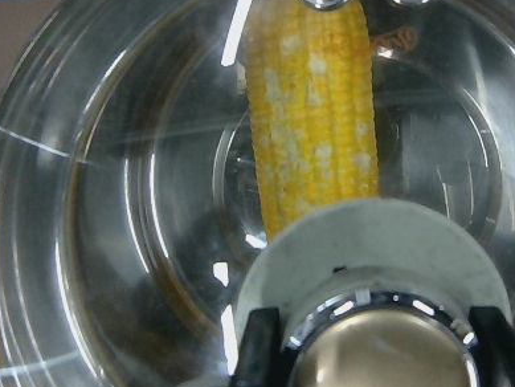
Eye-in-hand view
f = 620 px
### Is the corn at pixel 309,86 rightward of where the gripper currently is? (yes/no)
no

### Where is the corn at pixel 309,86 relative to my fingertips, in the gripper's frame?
1.9 cm to the left; 6.2 cm up; 6.7 cm forward

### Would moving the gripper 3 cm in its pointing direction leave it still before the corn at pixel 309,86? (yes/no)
yes

